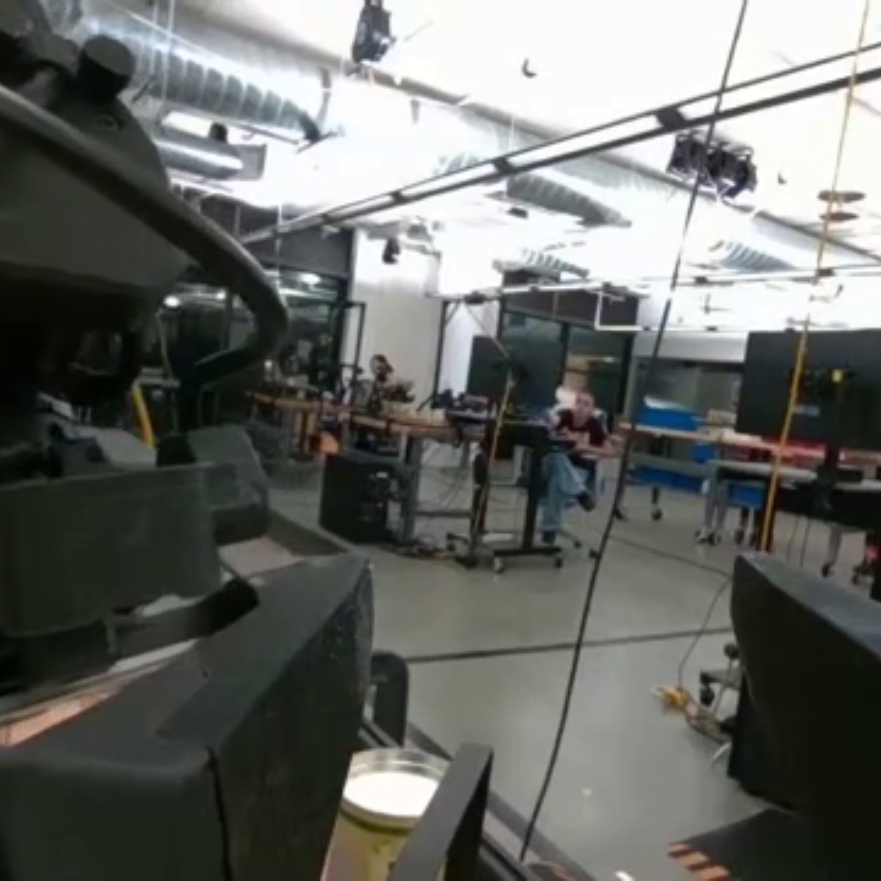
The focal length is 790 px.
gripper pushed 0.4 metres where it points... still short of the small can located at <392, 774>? No
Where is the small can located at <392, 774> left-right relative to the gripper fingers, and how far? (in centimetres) Left: 6.2 centimetres
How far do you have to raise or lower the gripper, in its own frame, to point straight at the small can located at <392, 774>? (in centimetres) Down: 25.0 centimetres
